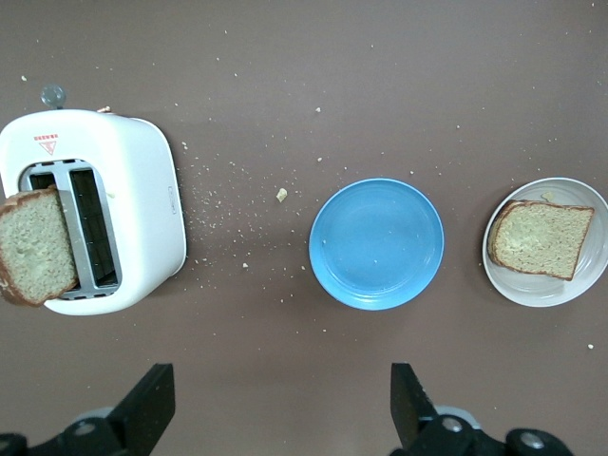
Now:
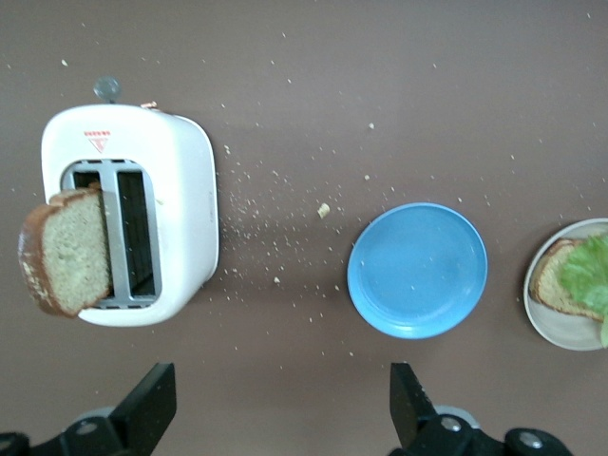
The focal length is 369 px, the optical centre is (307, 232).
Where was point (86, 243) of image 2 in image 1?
[46, 239]
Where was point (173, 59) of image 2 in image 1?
[124, 65]
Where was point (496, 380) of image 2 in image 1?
[468, 344]
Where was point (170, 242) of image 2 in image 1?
[125, 232]
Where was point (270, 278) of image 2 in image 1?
[239, 264]
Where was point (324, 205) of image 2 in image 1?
[282, 190]
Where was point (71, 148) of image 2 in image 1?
[24, 153]
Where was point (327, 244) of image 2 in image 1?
[289, 227]
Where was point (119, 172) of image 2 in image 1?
[71, 171]
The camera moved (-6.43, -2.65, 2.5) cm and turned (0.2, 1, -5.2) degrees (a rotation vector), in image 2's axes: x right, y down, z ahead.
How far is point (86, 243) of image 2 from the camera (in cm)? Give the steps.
In image 1: (46, 239)
Lens distortion: small
With the camera's turn undone = (46, 239) rotated by (-0.2, -1, 5.2) degrees = (37, 216)
Disparity in x = 37 − 86 = -49 px
Pixels from centre = 37 − 307 = -270 px
Depth = (focal length × move right − pixels from centre × move ahead) ÷ disparity = (369 × (-6.43) − (-270) × 2.5) ÷ (-49) = (-2372.67 − (-675)) ÷ (-49) = -1697.67 ÷ (-49) = 34.6 cm
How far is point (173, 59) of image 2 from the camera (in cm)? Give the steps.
In image 1: (124, 65)
Lens distortion: small
With the camera's turn undone = (124, 65) rotated by (-0.2, -1, 5.2) degrees = (132, 49)
Disparity in x = 132 − 173 = -41 px
Pixels from centre = 132 − 307 = -175 px
Depth = (focal length × move right − pixels from centre × move ahead) ÷ disparity = (369 × (-6.43) − (-175) × 2.5) ÷ (-41) = (-2372.67 − (-437.5)) ÷ (-41) = -1935.17 ÷ (-41) = 47.2 cm
